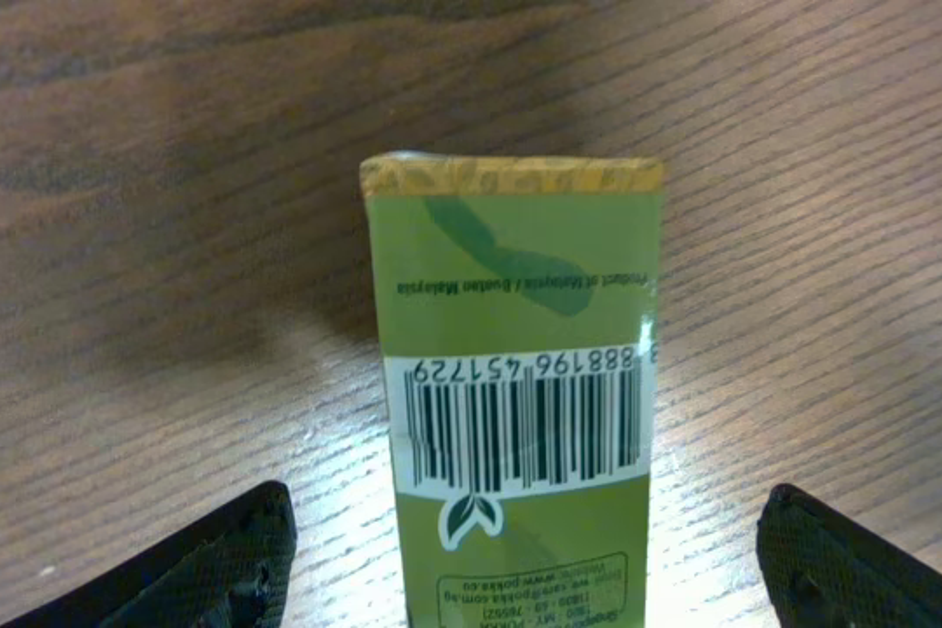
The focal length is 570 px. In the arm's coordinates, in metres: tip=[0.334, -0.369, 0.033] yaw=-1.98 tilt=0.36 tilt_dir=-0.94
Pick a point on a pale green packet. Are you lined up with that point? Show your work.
Pale green packet: pixel (515, 238)
Spot straight below the gripper: (516, 514)
Offset right in the picture ≈ -0.005 m
Offset up in the picture ≈ 0.046 m
Picture right, in the arm's axes = (cos(yaw), sin(yaw)) = (cos(-1.98), sin(-1.98)) = (-0.398, -0.917)
Picture up, in the arm's axes = (-sin(yaw), cos(yaw)) = (0.917, -0.398)
Move = offset right × picture right + offset up × picture up = -0.005 × (-0.398, -0.917) + 0.046 × (0.917, -0.398) = (0.044, -0.014) m
Target = tip + move = (0.334, -0.369) + (0.044, -0.014) = (0.378, -0.383) m
Length of the move = √(0.044² + (-0.014)²) = 0.046 m
Lined up (within 0.02 m)? 0.046 ≥ 0.02, so no
